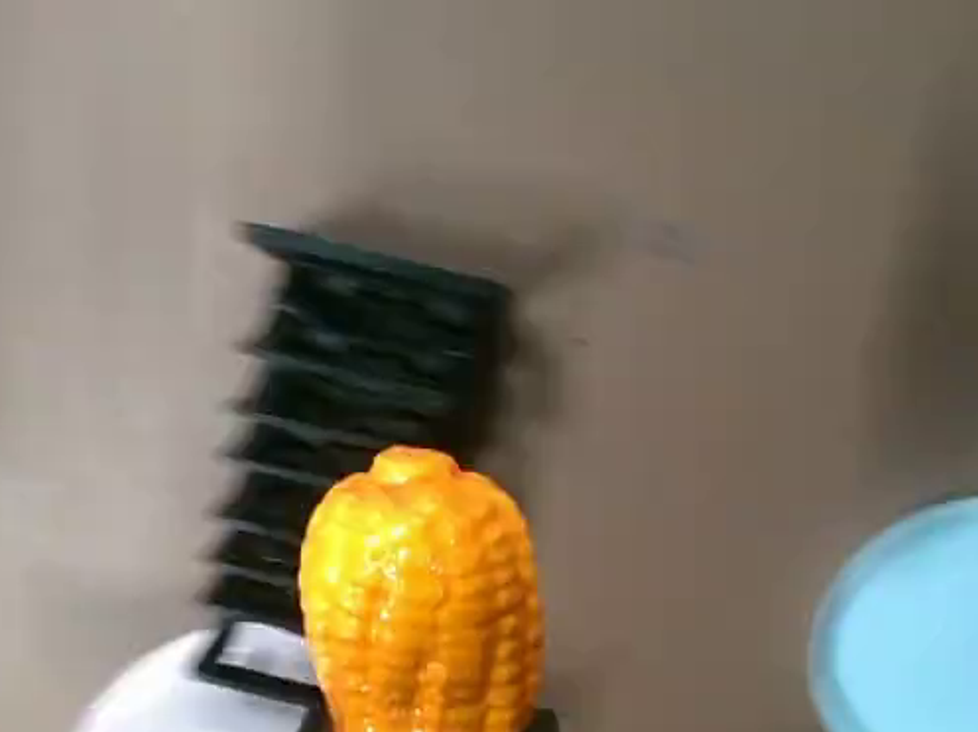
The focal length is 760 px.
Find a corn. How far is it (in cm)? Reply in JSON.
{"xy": [420, 601], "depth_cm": 12.4}
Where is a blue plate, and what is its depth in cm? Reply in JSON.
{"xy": [957, 640], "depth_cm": 44.2}
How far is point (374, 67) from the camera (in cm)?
38.2
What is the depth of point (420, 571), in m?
0.124
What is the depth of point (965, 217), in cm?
39.1
